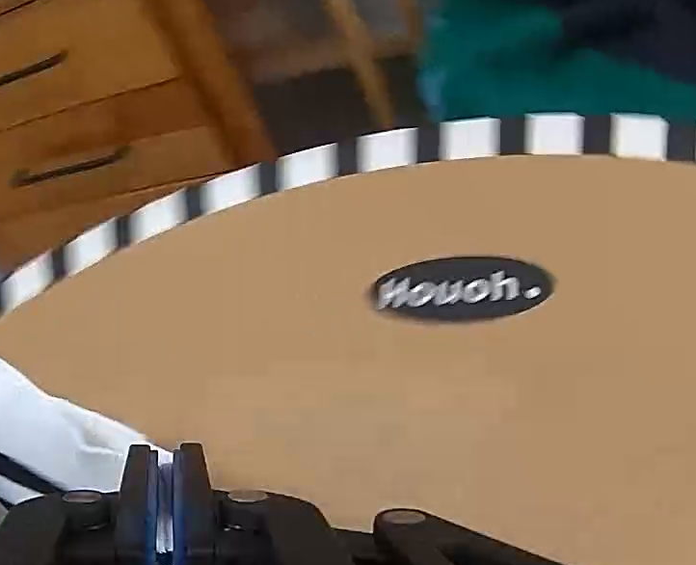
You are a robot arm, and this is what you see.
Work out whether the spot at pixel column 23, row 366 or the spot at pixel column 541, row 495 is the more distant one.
the spot at pixel column 23, row 366

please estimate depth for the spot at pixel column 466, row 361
28.2cm

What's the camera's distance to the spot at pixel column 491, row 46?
48.2cm

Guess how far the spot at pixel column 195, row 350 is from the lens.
32.6cm

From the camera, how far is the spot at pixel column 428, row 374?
28.3cm

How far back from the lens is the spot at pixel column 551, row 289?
29.2cm

